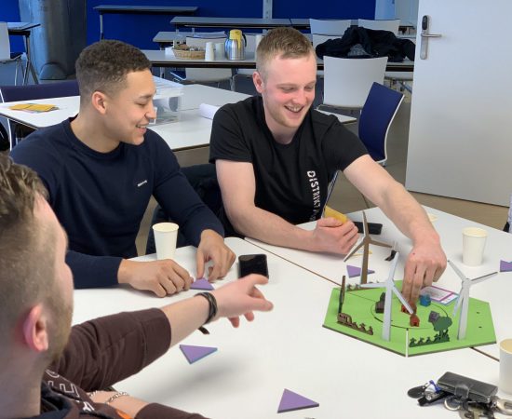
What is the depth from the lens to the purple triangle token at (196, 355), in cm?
150.7
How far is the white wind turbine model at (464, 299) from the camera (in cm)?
156.6
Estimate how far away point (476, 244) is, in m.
2.016
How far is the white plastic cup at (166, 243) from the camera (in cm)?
196.5
